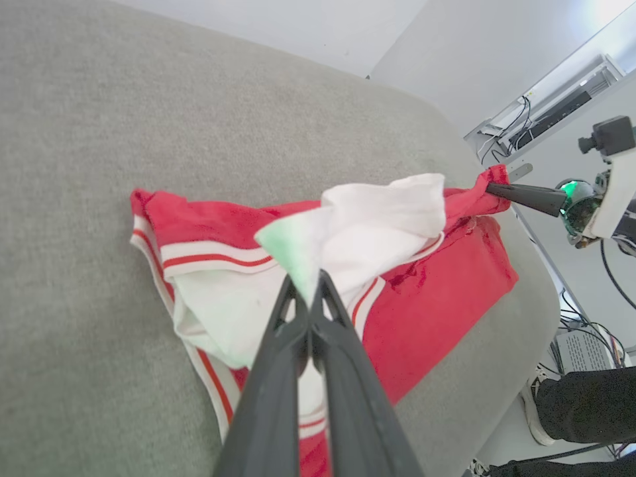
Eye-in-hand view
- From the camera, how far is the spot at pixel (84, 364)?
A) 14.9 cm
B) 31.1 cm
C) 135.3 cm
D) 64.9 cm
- A
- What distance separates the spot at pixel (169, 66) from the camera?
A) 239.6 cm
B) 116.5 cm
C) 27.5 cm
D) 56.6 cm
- C
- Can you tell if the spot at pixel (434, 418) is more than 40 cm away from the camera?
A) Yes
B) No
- B
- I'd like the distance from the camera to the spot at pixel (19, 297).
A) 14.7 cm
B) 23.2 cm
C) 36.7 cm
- A
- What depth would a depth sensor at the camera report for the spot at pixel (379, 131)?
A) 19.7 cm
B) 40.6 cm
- B
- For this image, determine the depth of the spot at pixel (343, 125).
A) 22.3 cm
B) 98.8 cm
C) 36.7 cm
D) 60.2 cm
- C
